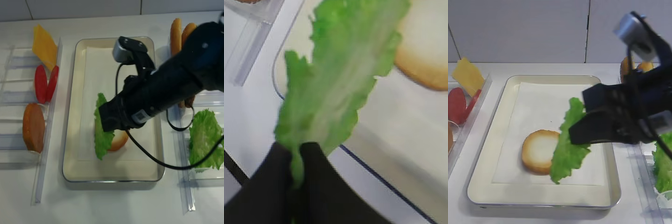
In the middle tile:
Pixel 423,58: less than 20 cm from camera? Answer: No
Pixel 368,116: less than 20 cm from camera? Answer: No
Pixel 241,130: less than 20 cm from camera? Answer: No
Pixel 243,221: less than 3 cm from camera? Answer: No
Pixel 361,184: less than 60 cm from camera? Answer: Yes
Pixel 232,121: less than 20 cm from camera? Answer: No
